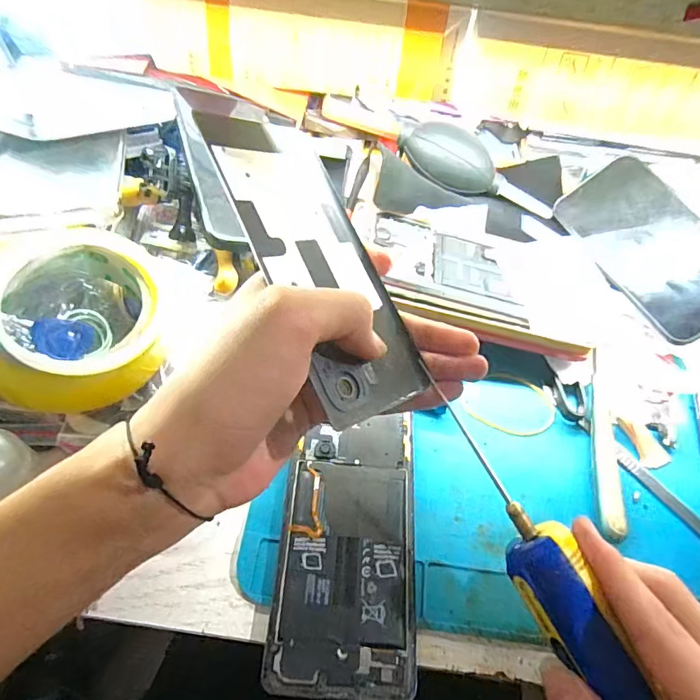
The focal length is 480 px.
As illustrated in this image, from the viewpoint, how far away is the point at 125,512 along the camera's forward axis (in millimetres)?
178

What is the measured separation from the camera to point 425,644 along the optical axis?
24.7cm

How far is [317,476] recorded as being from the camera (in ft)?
0.917

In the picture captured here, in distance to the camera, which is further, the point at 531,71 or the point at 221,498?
the point at 531,71

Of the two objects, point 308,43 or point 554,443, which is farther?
point 554,443

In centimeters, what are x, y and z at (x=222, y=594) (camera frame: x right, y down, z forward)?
(-6.8, 13.0, 25.5)

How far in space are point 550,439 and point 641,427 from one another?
0.064 metres

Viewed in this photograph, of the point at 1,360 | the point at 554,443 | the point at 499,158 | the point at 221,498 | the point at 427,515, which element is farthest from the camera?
the point at 499,158

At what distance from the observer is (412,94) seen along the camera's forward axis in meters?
0.251

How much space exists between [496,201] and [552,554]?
27.8 centimetres

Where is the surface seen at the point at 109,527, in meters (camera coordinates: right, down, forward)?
(-0.089, 0.066, 0.178)

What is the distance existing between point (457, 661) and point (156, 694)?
32.4 centimetres

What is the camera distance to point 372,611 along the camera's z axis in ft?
0.804

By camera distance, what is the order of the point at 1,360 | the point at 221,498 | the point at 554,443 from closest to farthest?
the point at 221,498
the point at 1,360
the point at 554,443

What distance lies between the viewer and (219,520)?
0.273 m

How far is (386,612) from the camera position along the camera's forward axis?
245mm

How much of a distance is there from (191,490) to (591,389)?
0.265m

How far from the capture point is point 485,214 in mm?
381

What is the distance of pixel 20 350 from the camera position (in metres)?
0.229

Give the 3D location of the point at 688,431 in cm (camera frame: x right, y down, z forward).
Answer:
(22.6, 5.4, 32.1)

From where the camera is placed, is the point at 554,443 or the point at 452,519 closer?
the point at 452,519

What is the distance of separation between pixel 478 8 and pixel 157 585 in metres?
0.326

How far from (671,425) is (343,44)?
0.309m
